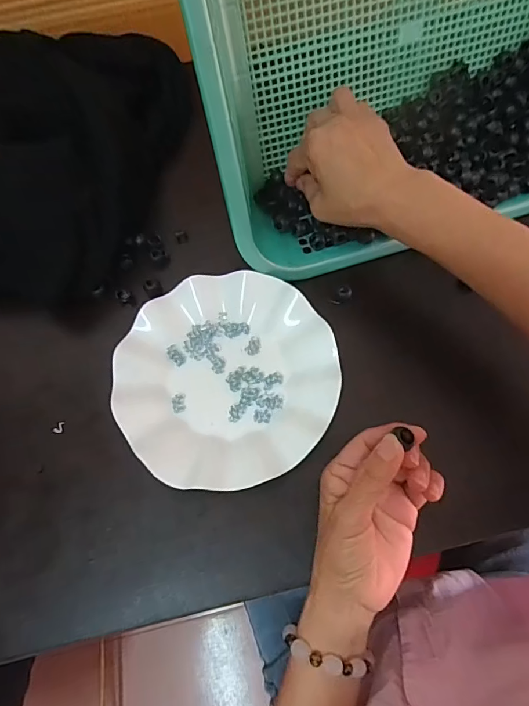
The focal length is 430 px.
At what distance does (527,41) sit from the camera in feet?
1.286

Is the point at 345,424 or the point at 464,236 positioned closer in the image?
the point at 464,236

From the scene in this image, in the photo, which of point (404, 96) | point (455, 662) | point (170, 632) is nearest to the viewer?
point (455, 662)

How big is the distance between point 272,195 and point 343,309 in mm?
137

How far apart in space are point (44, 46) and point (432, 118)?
378mm

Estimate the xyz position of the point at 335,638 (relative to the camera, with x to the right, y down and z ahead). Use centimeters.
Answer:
(4.6, 18.5, 27.9)

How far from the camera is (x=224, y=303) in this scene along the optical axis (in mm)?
393

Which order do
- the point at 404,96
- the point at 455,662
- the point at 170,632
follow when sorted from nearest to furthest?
the point at 455,662 < the point at 404,96 < the point at 170,632

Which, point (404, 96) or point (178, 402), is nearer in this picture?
point (178, 402)

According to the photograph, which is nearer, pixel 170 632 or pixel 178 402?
pixel 178 402

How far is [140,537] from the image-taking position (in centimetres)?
33.1

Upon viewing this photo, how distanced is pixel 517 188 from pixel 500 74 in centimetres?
10.8

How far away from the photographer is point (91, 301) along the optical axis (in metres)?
0.408

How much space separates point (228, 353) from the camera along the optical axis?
382 millimetres

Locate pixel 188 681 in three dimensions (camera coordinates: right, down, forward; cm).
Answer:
(-15.8, 68.8, 90.0)

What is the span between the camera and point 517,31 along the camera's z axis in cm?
39.5

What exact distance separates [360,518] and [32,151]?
42.0 cm

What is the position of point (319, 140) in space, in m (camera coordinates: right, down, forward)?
(0.043, -0.167, 0.337)

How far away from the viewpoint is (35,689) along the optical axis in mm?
753

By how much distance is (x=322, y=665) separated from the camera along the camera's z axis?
27.6 centimetres

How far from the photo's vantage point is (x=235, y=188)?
331 millimetres

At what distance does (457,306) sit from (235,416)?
241 millimetres

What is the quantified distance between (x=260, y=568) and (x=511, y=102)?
0.478m
